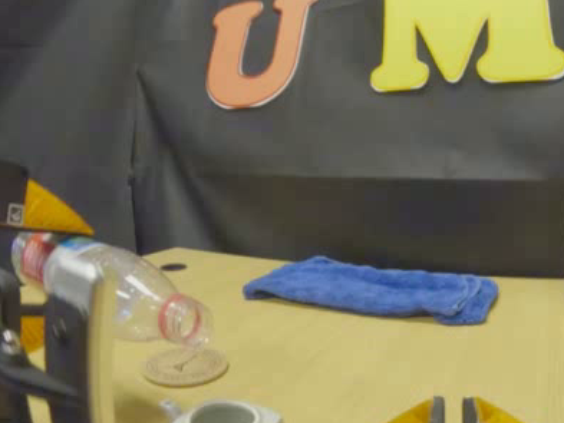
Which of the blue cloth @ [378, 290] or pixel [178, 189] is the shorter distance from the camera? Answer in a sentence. Comparing the blue cloth @ [378, 290] with pixel [178, 189], the nearer to the camera is the blue cloth @ [378, 290].
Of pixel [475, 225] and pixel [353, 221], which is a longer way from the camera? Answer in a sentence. Between pixel [475, 225] and pixel [353, 221], the one lying at greater depth is pixel [353, 221].
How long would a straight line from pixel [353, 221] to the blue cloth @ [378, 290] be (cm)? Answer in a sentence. Pixel [353, 221] and the blue cloth @ [378, 290] are 21.9 centimeters apart.
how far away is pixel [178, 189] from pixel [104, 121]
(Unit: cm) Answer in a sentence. As the crow flies, pixel [104, 121] to pixel [178, 189] is 32.3 centimeters.
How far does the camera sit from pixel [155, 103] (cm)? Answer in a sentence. The image puts pixel [155, 103] at a depth of 116.6 centimeters.
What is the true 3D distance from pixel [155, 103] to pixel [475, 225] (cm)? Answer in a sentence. Pixel [155, 103] and pixel [475, 225] sit about 89.0 centimeters from each other.
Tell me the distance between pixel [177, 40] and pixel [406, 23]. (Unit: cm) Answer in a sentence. The actual distance between pixel [177, 40] and pixel [406, 23] is close to 69.0 centimeters.
